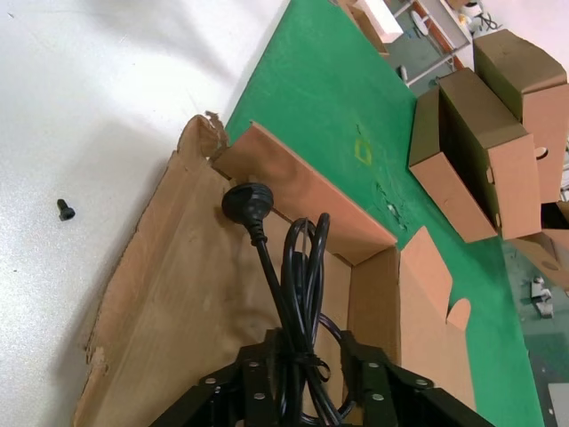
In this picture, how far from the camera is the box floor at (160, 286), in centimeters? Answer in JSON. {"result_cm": 21.4}
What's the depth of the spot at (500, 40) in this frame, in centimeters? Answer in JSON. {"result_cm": 53.0}
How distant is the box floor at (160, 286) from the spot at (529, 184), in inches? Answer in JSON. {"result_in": 18.7}
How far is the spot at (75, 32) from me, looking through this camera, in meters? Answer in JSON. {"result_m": 0.250}
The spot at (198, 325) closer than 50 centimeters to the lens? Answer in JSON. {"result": true}
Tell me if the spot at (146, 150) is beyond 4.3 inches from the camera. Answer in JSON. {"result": true}
